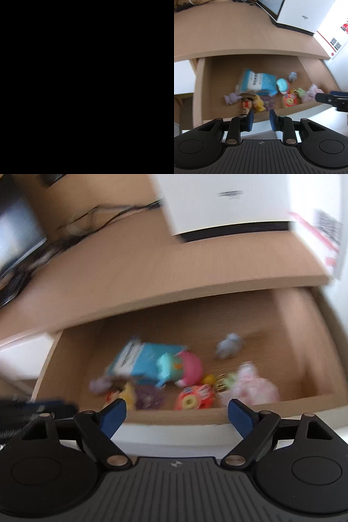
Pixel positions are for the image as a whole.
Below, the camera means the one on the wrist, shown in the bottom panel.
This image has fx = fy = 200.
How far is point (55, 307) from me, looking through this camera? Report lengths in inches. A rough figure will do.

14 inches

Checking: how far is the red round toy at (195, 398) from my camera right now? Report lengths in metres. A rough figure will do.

0.26 metres

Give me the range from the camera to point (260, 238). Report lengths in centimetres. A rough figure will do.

27 centimetres

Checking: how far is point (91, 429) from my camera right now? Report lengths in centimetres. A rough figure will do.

7 centimetres

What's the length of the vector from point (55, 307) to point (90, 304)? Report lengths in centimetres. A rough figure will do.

11 centimetres

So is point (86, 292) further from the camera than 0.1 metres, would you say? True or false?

True

